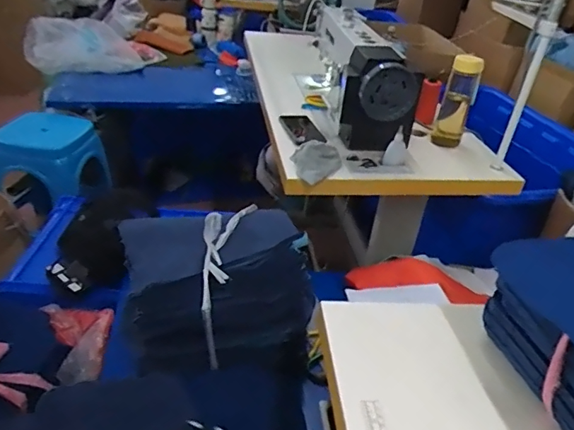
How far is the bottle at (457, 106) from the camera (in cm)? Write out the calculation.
Edges: (471, 54), (442, 146)
Physical span ≈ 23.0 cm
Span in pixels = sqrt((471 - 442)^2 + (146 - 54)^2) = 96 px
Focal length ≈ 490 px
Distance = focal length * physical span / span in pixels = 490 * 23.0 / 96 = 117.4 cm
